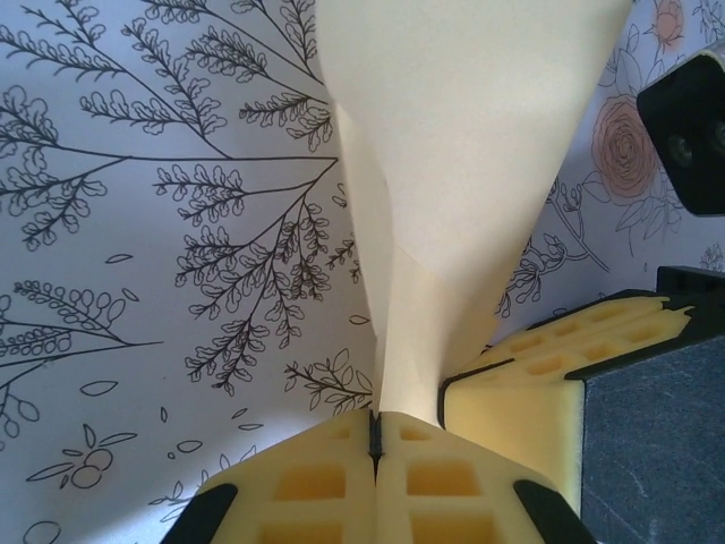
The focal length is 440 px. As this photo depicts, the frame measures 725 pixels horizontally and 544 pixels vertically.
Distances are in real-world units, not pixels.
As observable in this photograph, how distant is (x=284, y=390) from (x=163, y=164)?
0.060 meters

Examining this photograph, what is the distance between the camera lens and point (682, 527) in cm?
9.4

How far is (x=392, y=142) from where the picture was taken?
113 mm

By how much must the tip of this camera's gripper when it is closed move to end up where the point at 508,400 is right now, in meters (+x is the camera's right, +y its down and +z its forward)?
(0.032, -0.003, 0.013)

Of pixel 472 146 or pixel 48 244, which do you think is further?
pixel 472 146

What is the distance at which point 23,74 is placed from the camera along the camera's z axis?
0.275 ft

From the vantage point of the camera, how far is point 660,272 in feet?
0.504

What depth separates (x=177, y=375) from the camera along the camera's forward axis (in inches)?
3.89

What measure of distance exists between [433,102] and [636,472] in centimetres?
9.9

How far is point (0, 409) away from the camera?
0.279 feet

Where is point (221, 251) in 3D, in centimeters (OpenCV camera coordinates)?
(-3.3, -0.5, 10.2)

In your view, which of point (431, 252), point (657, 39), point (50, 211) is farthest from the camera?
point (657, 39)

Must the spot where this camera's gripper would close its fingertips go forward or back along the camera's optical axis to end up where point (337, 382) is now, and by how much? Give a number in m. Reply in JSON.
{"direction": "forward", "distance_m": 0.023}

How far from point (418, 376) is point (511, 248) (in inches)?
1.89

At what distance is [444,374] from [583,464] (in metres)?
0.041

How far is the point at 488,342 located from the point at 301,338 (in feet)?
0.200

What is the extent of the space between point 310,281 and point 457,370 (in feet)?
0.165

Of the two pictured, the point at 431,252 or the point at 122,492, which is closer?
the point at 122,492

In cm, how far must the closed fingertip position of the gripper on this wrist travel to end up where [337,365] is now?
2.6

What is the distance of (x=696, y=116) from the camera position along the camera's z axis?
0.363 feet

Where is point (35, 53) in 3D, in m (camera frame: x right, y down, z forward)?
(-0.064, -0.042, 0.084)

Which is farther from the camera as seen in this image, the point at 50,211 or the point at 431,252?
the point at 431,252

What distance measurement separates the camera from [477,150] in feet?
0.401

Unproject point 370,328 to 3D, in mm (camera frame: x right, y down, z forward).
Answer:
(1, 15, 120)

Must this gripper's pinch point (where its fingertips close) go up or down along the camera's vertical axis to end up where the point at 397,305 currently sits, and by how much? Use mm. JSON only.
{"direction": "up", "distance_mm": 26}

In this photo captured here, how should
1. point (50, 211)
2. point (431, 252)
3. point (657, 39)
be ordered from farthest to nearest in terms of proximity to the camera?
point (657, 39) → point (431, 252) → point (50, 211)

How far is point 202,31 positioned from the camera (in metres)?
0.097
